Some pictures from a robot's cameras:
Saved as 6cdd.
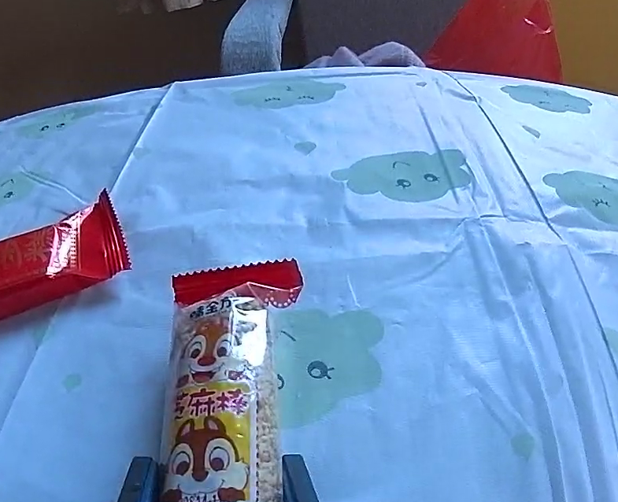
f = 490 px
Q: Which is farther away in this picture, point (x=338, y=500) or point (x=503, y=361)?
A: point (x=503, y=361)
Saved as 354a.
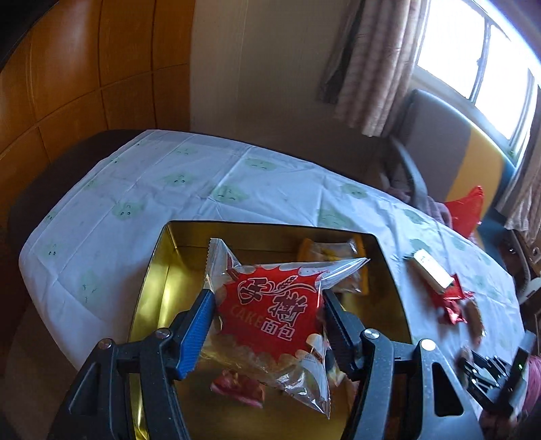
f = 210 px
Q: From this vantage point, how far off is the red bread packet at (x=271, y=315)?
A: 9.9 cm
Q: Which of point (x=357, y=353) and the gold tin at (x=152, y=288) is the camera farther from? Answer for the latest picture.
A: the gold tin at (x=152, y=288)
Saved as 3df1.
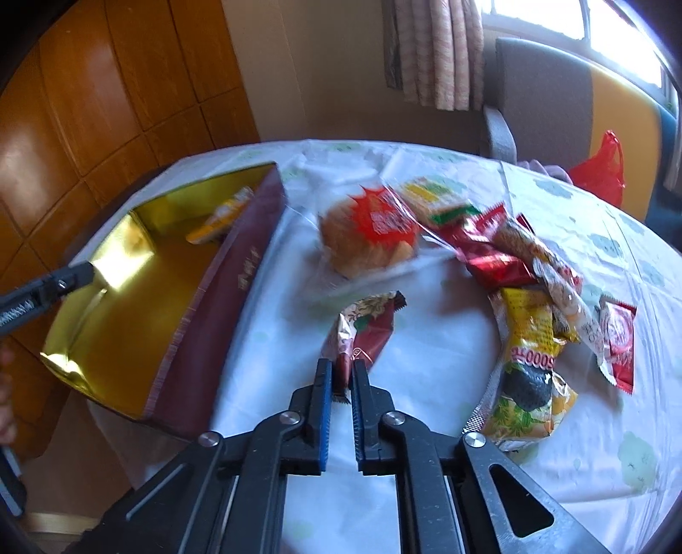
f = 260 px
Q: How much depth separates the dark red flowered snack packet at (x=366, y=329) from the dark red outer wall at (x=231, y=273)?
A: 3.5 cm
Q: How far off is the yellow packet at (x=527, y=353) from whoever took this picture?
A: 11.8 cm
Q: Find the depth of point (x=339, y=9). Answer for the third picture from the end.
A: 85.2 cm
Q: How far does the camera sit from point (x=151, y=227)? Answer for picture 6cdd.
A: 20.8 cm
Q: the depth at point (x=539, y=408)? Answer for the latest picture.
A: 9.9 cm
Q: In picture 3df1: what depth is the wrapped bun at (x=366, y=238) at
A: 17.1 cm
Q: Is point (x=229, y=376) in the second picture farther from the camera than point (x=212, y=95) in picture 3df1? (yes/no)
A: no
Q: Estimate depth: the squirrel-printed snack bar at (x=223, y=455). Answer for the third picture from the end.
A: 9.6 cm
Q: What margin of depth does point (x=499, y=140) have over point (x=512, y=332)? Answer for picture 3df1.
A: 30.4 cm
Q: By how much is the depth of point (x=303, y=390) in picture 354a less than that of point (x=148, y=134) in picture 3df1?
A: 76.5 cm
